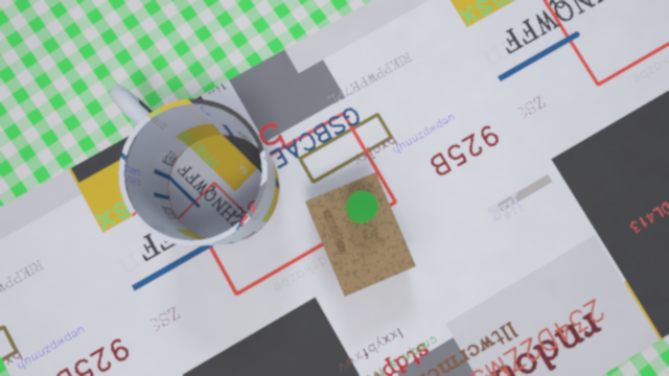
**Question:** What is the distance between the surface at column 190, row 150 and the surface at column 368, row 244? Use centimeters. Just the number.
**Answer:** 13.8

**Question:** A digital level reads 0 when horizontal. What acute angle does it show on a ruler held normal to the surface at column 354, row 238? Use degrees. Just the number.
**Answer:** 90

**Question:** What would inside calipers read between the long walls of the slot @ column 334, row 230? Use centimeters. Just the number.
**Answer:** 0.5

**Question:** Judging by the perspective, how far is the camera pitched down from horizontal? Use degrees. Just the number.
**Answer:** 84

